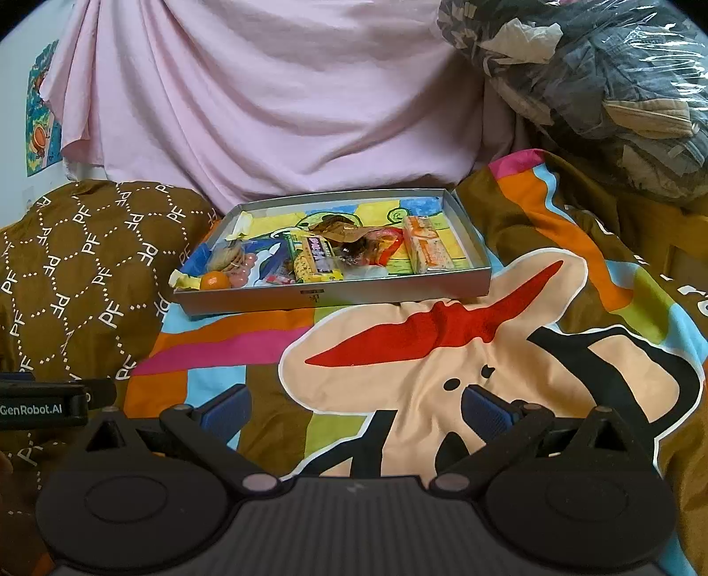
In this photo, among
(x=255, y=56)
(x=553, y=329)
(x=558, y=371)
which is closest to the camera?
(x=558, y=371)

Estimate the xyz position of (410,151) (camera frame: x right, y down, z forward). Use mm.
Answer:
(97, -279, 534)

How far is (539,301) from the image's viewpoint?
276 millimetres

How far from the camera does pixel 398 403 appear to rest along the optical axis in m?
0.269

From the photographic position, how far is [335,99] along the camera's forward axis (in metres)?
0.496

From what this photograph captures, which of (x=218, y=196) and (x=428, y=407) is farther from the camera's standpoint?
(x=218, y=196)

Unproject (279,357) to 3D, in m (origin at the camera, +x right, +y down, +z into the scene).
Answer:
(-0.072, 0.047, 0.303)

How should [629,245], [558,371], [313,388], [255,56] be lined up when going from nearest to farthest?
[558,371] < [313,388] < [629,245] < [255,56]

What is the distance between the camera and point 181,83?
443mm

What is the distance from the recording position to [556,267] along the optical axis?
28.3cm

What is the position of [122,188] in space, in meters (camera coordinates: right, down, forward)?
(-0.383, -0.194, 0.411)

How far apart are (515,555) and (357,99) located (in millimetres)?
615

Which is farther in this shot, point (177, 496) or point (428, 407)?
point (428, 407)

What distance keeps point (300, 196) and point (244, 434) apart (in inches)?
15.43

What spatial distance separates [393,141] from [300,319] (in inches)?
15.50

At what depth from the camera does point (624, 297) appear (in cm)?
24.7

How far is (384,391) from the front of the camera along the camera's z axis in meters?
0.280

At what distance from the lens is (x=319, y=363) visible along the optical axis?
0.301 metres

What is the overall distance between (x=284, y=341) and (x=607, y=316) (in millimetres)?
301

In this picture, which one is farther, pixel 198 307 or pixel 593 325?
pixel 198 307

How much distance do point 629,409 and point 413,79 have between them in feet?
1.938

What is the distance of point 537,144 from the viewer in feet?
1.652

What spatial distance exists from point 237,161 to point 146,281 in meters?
0.280
